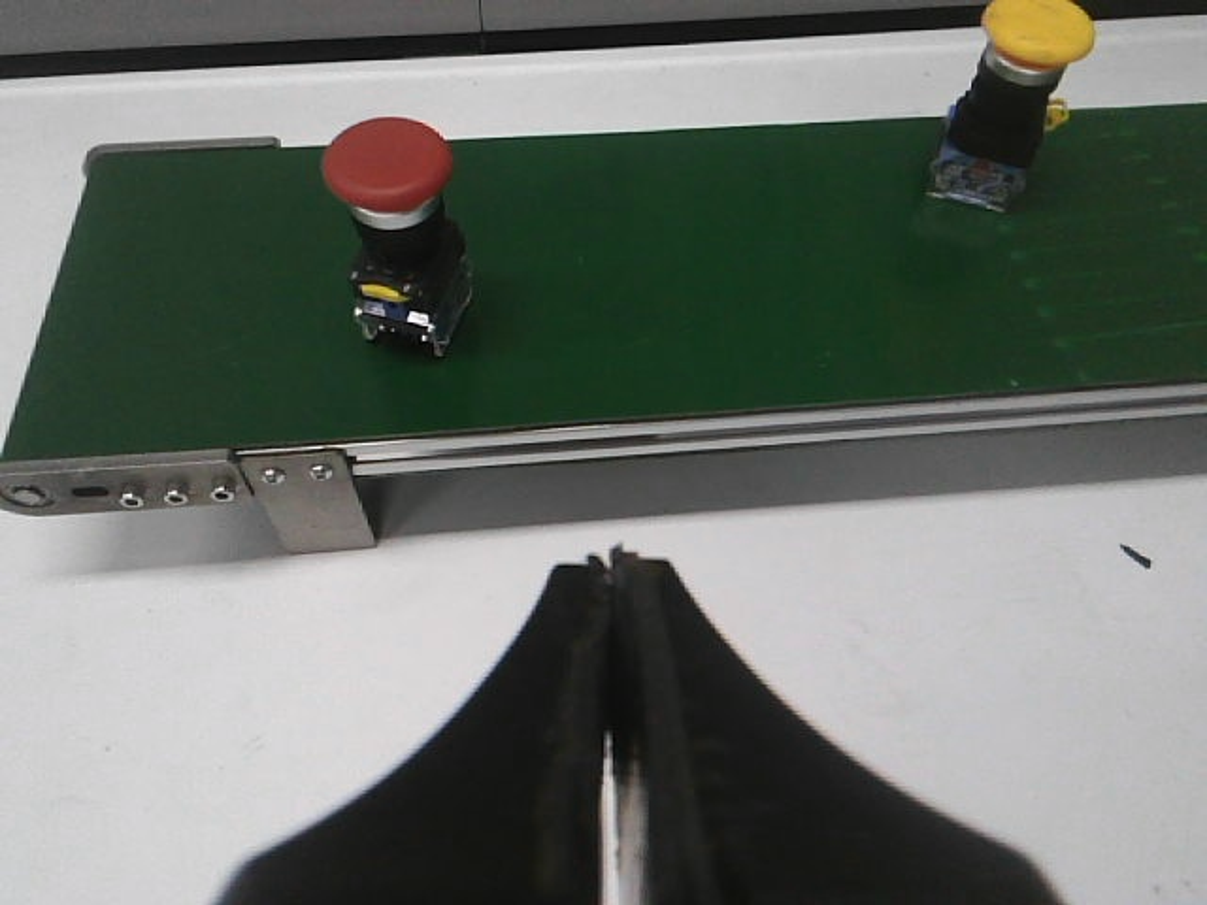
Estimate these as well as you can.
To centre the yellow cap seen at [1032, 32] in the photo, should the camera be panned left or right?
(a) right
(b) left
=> (a) right
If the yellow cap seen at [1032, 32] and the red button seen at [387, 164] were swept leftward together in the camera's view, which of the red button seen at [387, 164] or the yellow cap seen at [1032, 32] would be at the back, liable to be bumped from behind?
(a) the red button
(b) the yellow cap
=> (b) the yellow cap
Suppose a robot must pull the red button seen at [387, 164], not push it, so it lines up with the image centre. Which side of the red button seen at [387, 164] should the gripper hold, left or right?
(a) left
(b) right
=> (b) right
